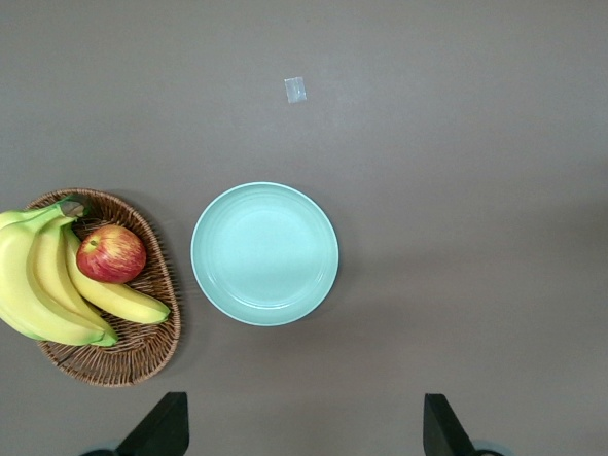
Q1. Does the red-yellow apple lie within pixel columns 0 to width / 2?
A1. Yes.

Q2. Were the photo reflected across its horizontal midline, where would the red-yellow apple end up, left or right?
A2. Left.

